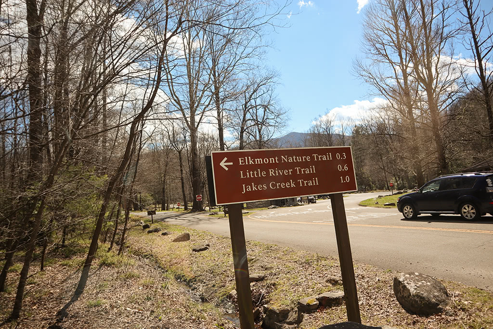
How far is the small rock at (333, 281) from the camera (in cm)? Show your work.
Opposite edges: (325, 281), (342, 281)
Physical size ≈ 35.2 cm
Size in the image = 342 - 325 = 17 px
Focal length ≈ 280 px
Distance from the camera = focal length * physical size / size in the image = 280 * 35.2 / 17 = 579.8 cm
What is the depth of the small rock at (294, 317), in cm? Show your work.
Opposite edges: (285, 320), (302, 320)
Physical size ≈ 29.7 cm
Size in the image = 302 - 285 = 17 px
Distance from the camera = focal length * physical size / size in the image = 280 * 29.7 / 17 = 489.2 cm
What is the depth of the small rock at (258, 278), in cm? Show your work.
Opposite edges: (249, 277), (265, 277)
Physical size ≈ 40.6 cm
Size in the image = 265 - 249 = 16 px
Distance from the camera = focal length * physical size / size in the image = 280 * 40.6 / 16 = 710.5 cm
